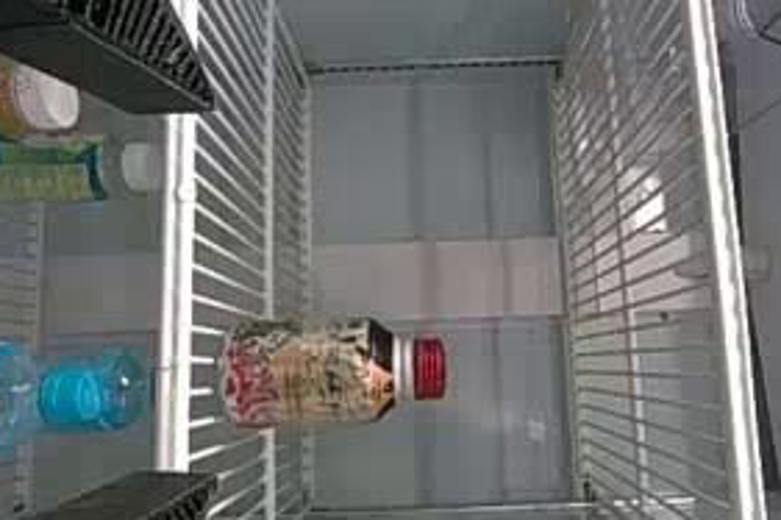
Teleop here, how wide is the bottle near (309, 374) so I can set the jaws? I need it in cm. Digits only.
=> 5.5
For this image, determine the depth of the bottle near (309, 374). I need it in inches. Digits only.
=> 13.5
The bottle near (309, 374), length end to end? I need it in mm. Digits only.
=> 130
